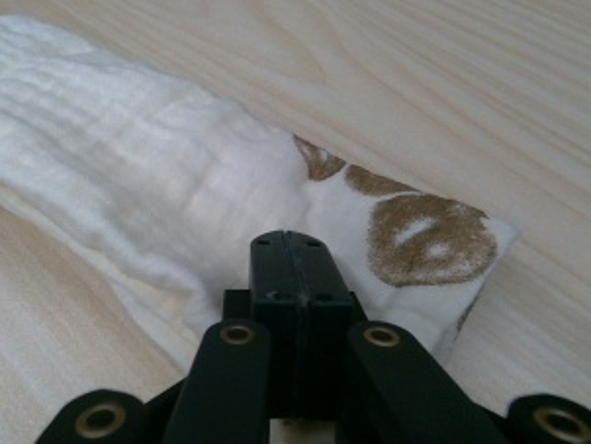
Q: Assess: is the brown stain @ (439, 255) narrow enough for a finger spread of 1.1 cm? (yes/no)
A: no
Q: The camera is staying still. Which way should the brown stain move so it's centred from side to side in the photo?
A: left
